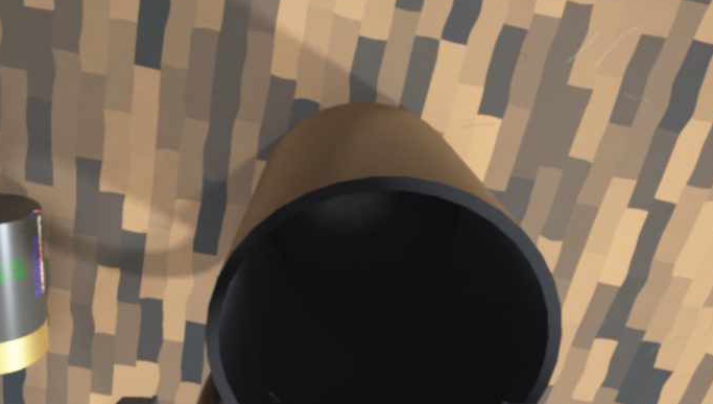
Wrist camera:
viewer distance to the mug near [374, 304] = 224 mm
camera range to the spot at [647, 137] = 218 mm
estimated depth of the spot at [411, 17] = 200 mm
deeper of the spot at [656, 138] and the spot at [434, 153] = the spot at [656, 138]
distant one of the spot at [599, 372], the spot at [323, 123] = the spot at [599, 372]
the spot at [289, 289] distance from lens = 210 mm
